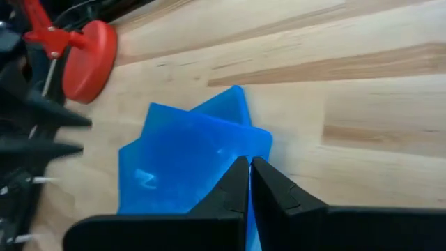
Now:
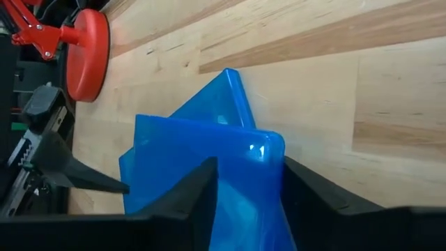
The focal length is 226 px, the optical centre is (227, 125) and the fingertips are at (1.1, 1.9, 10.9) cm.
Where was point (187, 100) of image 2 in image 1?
[200, 104]
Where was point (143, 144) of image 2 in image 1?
[152, 132]
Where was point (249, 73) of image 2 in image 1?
[250, 89]
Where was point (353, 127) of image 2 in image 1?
[323, 129]
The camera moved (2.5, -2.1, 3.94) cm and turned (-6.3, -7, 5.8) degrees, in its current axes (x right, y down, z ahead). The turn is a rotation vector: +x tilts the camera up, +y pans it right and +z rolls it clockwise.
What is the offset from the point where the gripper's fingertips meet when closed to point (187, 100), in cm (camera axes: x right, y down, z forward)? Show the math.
Same point in image 1: (200, 104)
Lens distortion: small
Corrected for the turn = (200, 104) rotated by (6.3, 7, -5.8) degrees = (224, 80)
Parallax in x = 224 - 187 = 37 px
Pixels from centre = 224 - 227 = -3 px
Depth = (focal length * move right - pixels from centre * move ahead) / parallax = (226 * 2.5 - (-3) * 3.94) / 37 = (565 - (-11.82)) / 37 = 576.82 / 37 = 15.6 cm
Right of the camera = (x - centre x) * depth / focal length = (187 - 227) * 15.6 / 226 = -2.8 cm
Down from the camera = (y - centre y) * depth / focal length = (100 - 125) * 15.6 / 226 = -1.7 cm
Offset = (right, down, depth) - fingertips = (-2.8, -1.7, 15.6) - (1.1, 1.9, 10.9) = (-3.9, -3.6, 4.7) cm
Between the fingers? no
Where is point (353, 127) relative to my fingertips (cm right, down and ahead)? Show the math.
Same point in image 1: (323, 129)
Lens distortion: small
Corrected for the turn = (323, 129) rotated by (6.3, 7, -5.8) degrees = (357, 92)
Parallax in y = 92 - 127 = -35 px
Pixels from centre = 92 - 125 = -33 px
Depth = (focal length * move down - pixels from centre * move ahead) / parallax = (226 * (-2.1) - (-33) * 3.94) / (-35) = (-474.6 - (-130.02)) / (-35) = -344.58 / (-35) = 9.8 cm
Right of the camera = (x - centre x) * depth / focal length = (353 - 227) * 9.8 / 226 = 5.5 cm
Down from the camera = (y - centre y) * depth / focal length = (127 - 125) * 9.8 / 226 = 0.1 cm
Offset = (right, down, depth) - fingertips = (5.5, 0.1, 9.8) - (1.1, 1.9, 10.9) = (4.4, -1.8, -1.1) cm
Between the fingers? no
